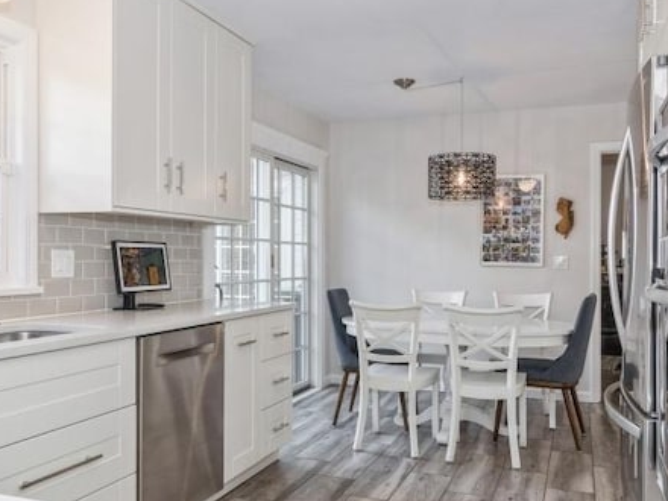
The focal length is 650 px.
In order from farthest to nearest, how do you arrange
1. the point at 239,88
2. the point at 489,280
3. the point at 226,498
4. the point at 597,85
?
the point at 489,280
the point at 597,85
the point at 239,88
the point at 226,498

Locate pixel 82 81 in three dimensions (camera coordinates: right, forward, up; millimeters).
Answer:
(-1025, 2712, 689)

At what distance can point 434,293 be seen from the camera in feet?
16.3

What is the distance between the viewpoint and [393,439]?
13.1ft

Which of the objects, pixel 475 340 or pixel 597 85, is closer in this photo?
pixel 475 340

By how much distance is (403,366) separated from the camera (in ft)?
12.9

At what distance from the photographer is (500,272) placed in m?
5.36

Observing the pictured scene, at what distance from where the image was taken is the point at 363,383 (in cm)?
382

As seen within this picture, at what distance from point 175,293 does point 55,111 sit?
4.10 ft

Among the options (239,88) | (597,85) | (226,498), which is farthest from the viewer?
(597,85)

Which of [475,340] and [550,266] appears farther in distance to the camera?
[550,266]

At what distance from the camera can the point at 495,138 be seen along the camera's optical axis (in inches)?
213

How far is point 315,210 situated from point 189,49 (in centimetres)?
268

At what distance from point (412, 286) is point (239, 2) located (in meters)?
3.11

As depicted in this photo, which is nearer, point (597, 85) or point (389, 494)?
point (389, 494)

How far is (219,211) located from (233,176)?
9.4 inches

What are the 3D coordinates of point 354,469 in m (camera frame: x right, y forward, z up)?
(0.11, 3.44, -1.18)

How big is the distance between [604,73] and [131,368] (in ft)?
11.5

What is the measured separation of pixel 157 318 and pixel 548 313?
325cm

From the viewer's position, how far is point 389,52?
3864mm

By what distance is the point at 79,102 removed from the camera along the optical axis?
2.71 m

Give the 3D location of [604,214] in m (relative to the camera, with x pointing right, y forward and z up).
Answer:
(2.27, 5.35, 0.30)

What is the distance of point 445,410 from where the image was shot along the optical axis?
4.34 meters
